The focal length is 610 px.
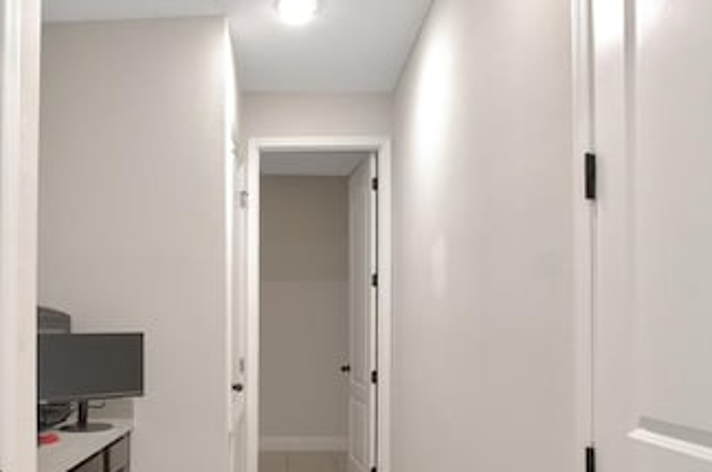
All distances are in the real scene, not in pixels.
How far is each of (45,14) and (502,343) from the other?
8.90 ft

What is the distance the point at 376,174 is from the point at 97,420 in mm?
2502

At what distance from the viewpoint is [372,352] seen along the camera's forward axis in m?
4.24

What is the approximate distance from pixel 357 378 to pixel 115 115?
2726 millimetres

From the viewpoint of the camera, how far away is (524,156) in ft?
6.49

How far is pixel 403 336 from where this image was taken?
3.82 metres

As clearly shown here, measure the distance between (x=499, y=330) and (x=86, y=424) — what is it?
6.37 feet

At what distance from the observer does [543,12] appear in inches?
74.4

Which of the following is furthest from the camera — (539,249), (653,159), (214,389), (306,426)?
(306,426)

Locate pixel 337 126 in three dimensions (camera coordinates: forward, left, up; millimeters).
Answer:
(4338, 157, 719)

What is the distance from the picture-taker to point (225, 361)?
9.96 feet

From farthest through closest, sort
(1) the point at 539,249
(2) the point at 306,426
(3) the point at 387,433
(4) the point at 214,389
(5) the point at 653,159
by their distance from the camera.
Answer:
1. (2) the point at 306,426
2. (3) the point at 387,433
3. (4) the point at 214,389
4. (1) the point at 539,249
5. (5) the point at 653,159

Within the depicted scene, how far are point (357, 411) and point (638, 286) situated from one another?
3744mm

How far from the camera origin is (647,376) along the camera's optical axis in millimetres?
1248

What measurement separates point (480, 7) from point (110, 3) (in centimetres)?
175

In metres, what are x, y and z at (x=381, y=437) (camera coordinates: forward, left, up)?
(4.11, -0.16, -1.40)

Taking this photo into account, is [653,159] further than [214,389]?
No

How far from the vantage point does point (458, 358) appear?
102 inches

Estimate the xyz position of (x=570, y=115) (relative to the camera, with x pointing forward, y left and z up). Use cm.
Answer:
(168, -51, 28)

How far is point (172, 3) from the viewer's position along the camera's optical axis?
310 cm

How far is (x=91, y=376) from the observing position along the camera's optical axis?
2654mm

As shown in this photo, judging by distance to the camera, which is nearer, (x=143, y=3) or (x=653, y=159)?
(x=653, y=159)

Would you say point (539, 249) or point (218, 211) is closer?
point (539, 249)
